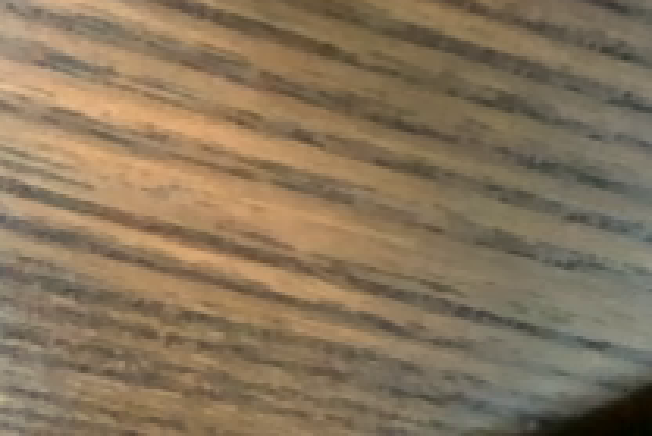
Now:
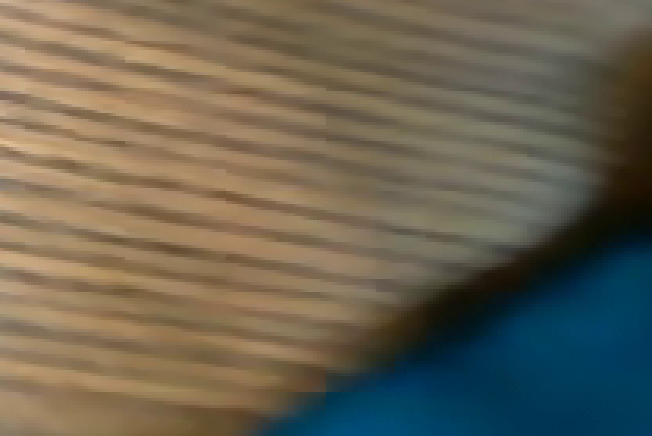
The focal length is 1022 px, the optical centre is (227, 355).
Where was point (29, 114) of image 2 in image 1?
out of view
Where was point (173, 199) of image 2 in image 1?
out of view
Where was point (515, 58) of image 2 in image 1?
out of view
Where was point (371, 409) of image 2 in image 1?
out of view
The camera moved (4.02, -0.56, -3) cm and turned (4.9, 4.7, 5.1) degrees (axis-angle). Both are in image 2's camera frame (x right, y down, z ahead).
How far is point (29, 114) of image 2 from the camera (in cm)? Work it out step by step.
In image 1: out of view, so can't triangulate
Depth ≈ 9.7 cm
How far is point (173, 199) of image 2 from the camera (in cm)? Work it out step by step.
In image 1: out of view, so can't triangulate
Depth ≈ 10.3 cm
